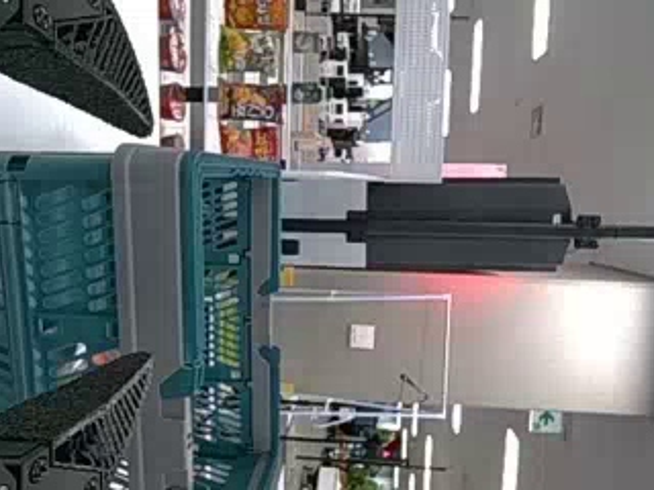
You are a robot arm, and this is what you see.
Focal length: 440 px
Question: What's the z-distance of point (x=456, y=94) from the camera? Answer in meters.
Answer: around 6.463 meters

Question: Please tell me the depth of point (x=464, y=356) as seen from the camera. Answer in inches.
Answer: around 91.3 inches

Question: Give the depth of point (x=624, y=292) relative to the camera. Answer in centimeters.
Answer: around 221.7 centimeters

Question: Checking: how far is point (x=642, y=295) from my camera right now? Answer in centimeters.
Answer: around 220.6 centimeters

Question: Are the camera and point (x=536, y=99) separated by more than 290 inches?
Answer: no

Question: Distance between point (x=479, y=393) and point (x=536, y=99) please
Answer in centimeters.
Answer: around 297.7 centimeters

